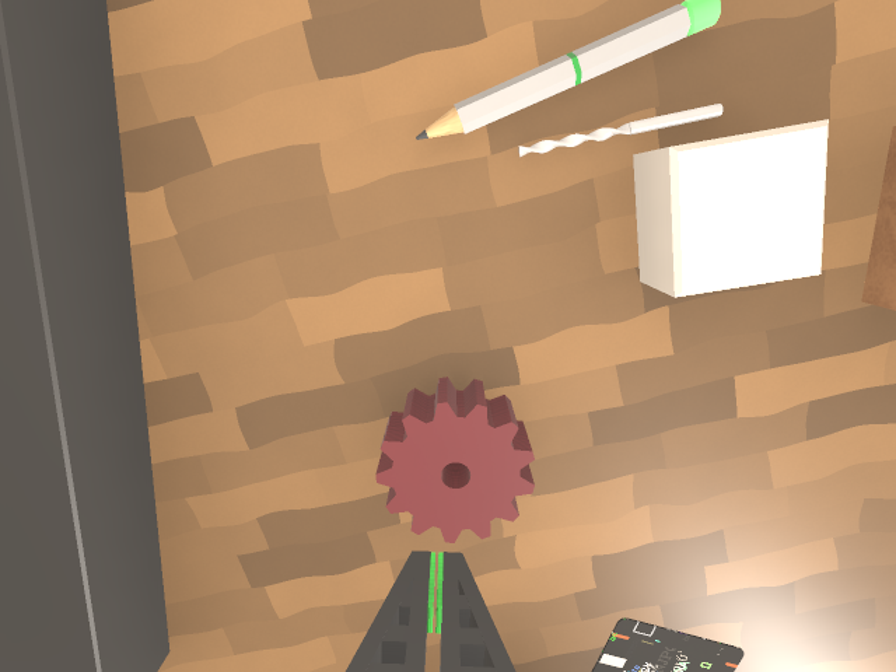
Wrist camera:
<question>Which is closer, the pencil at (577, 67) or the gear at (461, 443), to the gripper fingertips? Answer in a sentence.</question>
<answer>That's the gear.</answer>
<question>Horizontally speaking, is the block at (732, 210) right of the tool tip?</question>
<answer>Yes.</answer>
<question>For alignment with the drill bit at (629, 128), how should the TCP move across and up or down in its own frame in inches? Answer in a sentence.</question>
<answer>You'd go 2.1in right and 3.9in up.</answer>
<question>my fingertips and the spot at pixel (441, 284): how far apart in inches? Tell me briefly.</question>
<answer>Something like 3.1in.</answer>
